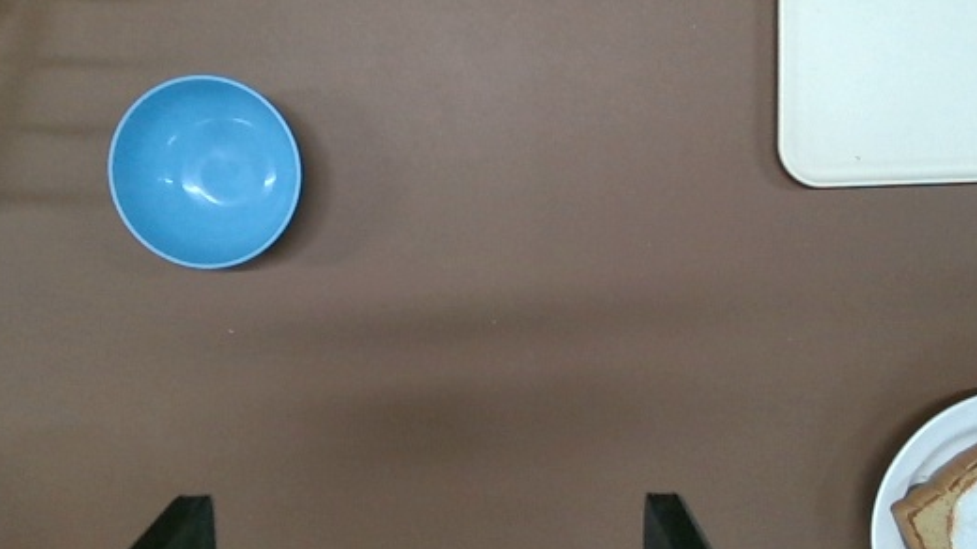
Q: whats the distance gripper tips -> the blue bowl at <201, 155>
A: 44 centimeters.
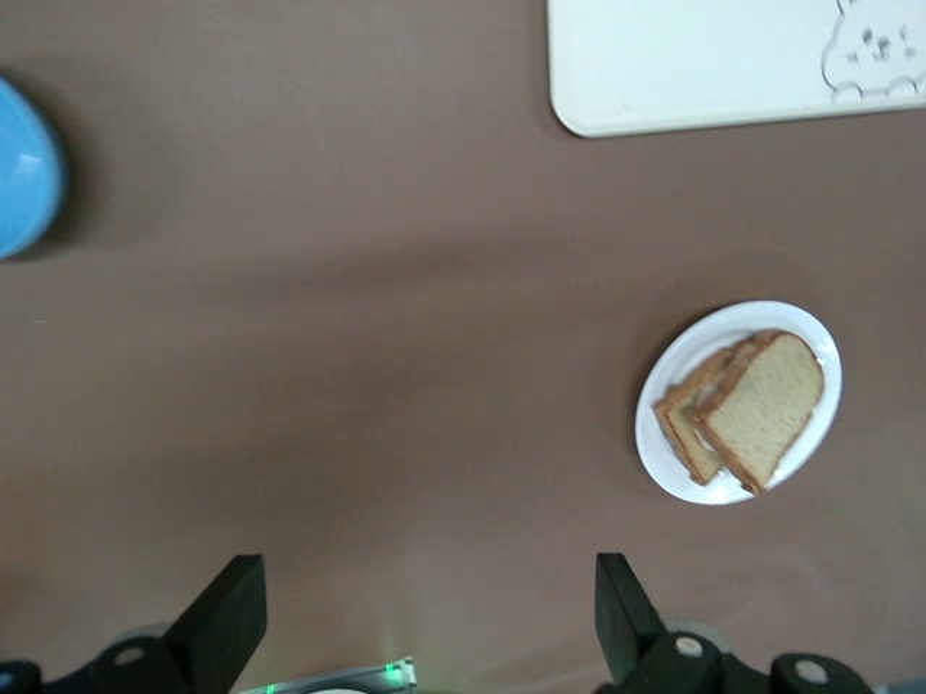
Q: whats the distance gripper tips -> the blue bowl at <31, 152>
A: 42 centimeters.
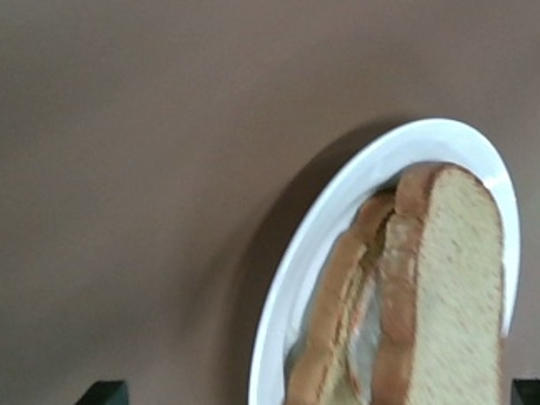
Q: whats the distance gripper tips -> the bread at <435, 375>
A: 16 centimeters.
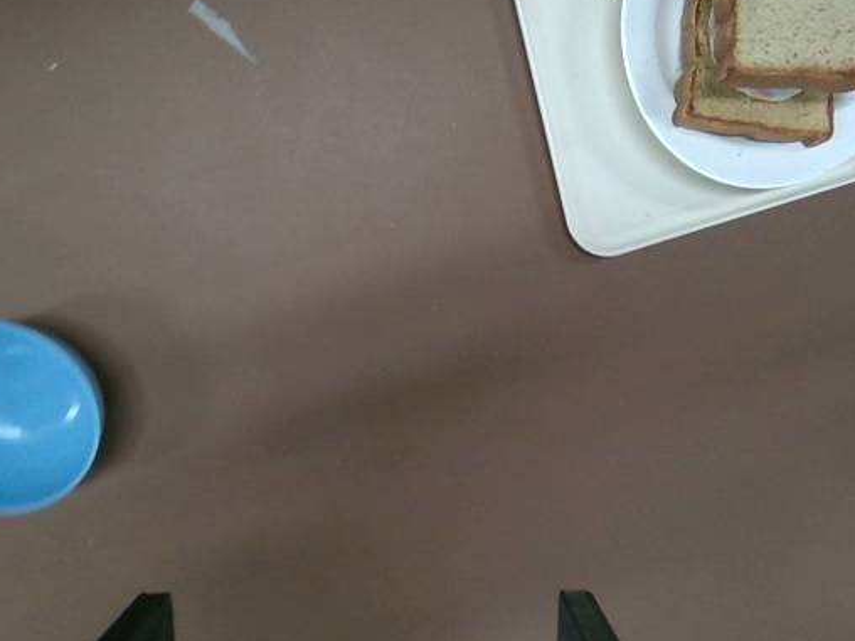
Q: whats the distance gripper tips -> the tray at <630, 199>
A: 41 centimeters.
